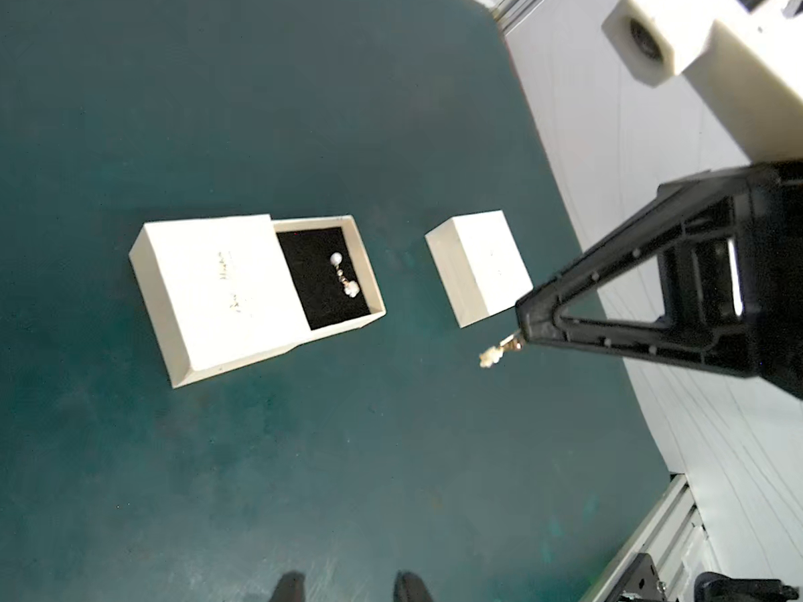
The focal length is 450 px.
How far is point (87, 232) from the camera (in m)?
0.24
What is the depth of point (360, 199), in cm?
38.4
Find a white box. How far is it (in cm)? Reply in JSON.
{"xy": [486, 280], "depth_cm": 40.9}
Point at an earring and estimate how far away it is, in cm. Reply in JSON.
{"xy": [347, 285], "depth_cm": 32.1}
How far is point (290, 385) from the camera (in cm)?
29.5
